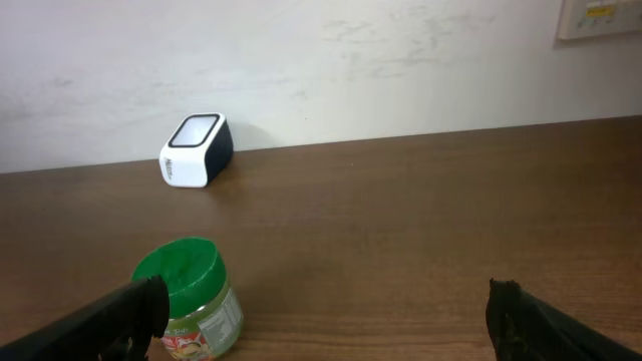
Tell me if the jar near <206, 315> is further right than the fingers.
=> no
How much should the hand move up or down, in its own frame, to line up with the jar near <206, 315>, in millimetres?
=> 122 down
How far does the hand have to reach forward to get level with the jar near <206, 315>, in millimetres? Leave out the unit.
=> 106
